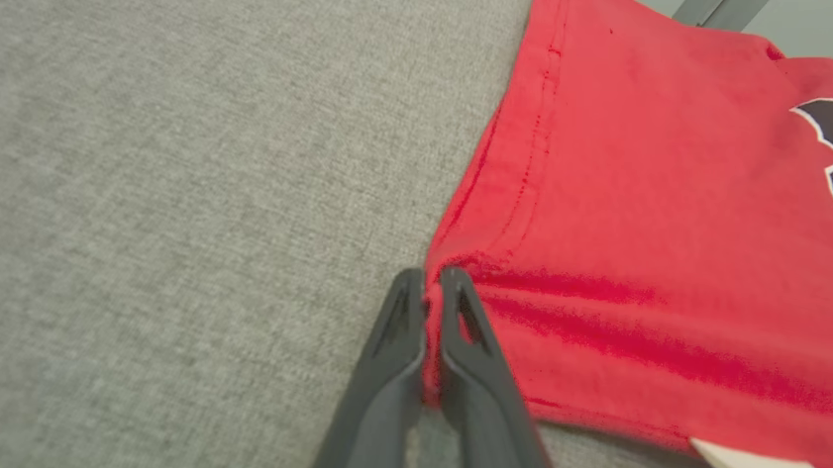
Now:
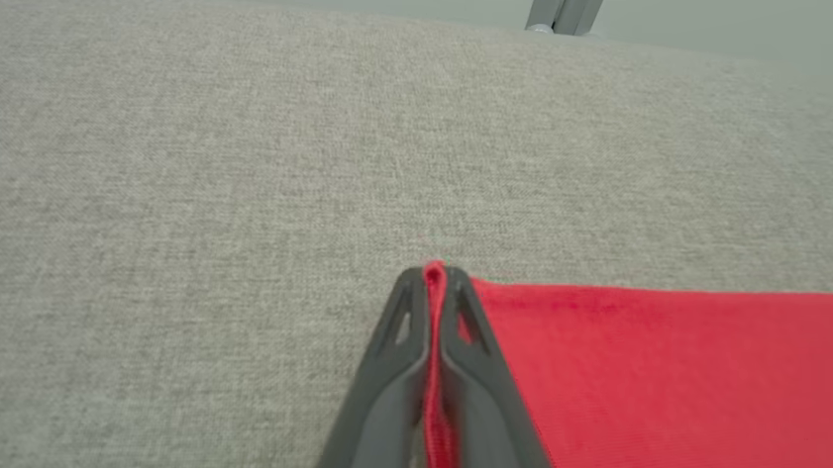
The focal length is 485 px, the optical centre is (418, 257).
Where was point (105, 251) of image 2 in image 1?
[380, 5]
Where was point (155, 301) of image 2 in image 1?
[410, 40]
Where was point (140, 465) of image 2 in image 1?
[399, 103]
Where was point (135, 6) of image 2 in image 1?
out of view
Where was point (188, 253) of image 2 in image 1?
[431, 28]
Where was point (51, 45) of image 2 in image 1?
out of view
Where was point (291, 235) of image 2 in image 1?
[495, 47]
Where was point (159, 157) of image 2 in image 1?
out of view
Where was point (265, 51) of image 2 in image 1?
out of view
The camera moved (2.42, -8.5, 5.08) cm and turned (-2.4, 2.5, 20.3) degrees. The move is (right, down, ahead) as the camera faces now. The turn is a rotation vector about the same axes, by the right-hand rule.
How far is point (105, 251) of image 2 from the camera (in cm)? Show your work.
In image 1: (380, 5)
Lens distortion: small
With the camera's turn undone = (380, 5) rotated by (2.4, -2.5, -20.3) degrees = (266, 11)
Disparity in y = 11 - 251 = -240 px
Pixels from centre = 11 - 257 = -246 px
Depth = (focal length * move down - pixels from centre * move ahead) / disparity = (485 * (-8.5) - (-246) * 5.08) / (-240) = (-4122.5 - (-1249.68)) / (-240) = -2872.82 / (-240) = 12.0 cm
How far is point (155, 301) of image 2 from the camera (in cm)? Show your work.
In image 1: (410, 40)
Lens distortion: small
With the camera's turn undone = (410, 40) rotated by (2.4, -2.5, -20.3) degrees = (309, 35)
Disparity in y = 35 - 301 = -266 px
Pixels from centre = 35 - 257 = -222 px
Depth = (focal length * move down - pixels from centre * move ahead) / disparity = (485 * (-8.5) - (-222) * 5.08) / (-266) = (-4122.5 - (-1127.76)) / (-266) = -2994.74 / (-266) = 11.3 cm
